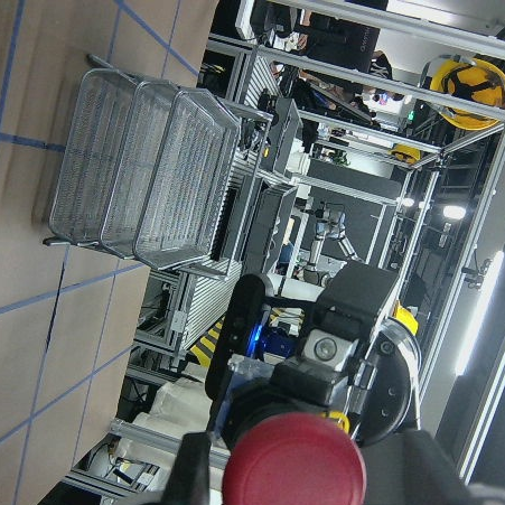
the red cap near column 296, row 473 left-right offset (inches): 0.1 to the left
gripper line to the red cap near column 296, row 473, vertical (wrist cam) (inches): 0.2 down
